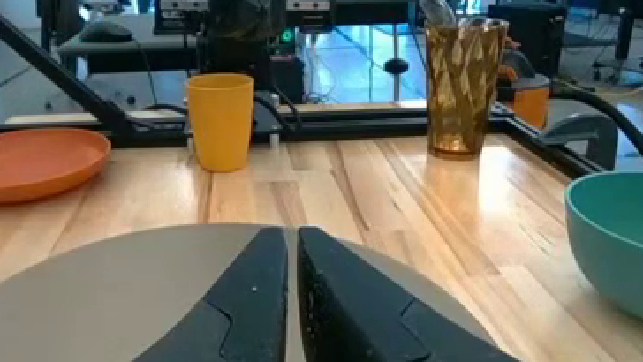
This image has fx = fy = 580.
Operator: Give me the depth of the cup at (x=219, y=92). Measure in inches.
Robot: Roughly 25 inches from the viewpoint.
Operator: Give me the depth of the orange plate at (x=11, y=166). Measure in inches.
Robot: Roughly 27 inches from the viewpoint.
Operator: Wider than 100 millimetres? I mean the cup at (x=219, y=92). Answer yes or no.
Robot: No.
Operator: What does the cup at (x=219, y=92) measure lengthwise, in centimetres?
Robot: That's around 12 centimetres.
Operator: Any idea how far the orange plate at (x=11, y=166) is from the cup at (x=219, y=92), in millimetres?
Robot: Around 272 millimetres.
